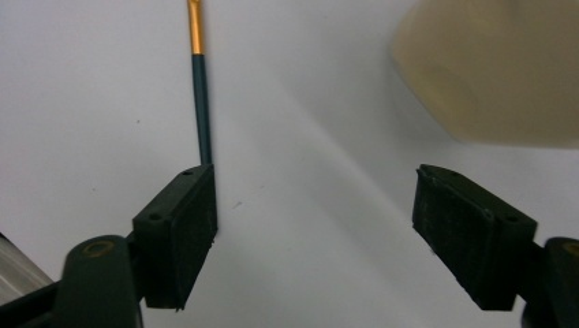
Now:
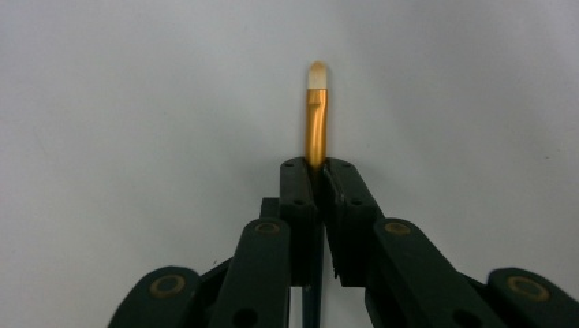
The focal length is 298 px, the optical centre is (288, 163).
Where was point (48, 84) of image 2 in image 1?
[27, 21]
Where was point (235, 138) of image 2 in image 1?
[141, 35]
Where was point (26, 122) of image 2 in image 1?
[15, 47]
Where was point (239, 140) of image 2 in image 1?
[143, 35]
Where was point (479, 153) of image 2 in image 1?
[284, 17]
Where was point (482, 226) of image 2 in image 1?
[300, 63]
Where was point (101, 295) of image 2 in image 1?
[69, 161]
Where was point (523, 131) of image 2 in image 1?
[305, 0]
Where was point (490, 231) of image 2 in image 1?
[306, 65]
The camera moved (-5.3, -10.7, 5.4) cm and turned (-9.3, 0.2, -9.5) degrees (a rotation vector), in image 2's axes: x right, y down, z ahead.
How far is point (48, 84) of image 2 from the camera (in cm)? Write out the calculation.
Match in image 1: (27, 21)
Lens distortion: small
With the camera's turn undone = (27, 21) rotated by (9.3, -0.2, 9.5) degrees = (30, -93)
Disparity in y = -93 - 84 = -177 px
Pixels from centre = -93 - 163 = -256 px
Depth = (focal length · move down - pixels from centre · move ahead) / disparity = (298 · (-10.7) - (-256) · 5.4) / (-177) = (-3188.6 - (-1382.4)) / (-177) = -1806.2 / (-177) = 10.2 cm
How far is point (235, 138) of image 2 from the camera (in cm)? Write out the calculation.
Match in image 1: (141, 35)
Lens distortion: small
With the camera's turn undone = (141, 35) rotated by (9.3, -0.2, 9.5) degrees = (155, -53)
Disparity in y = -53 - 138 = -191 px
Pixels from centre = -53 - 163 = -216 px
Depth = (focal length · move down - pixels from centre · move ahead) / disparity = (298 · (-10.7) - (-216) · 5.4) / (-191) = (-3188.6 - (-1166.4)) / (-191) = -2022.2 / (-191) = 10.6 cm
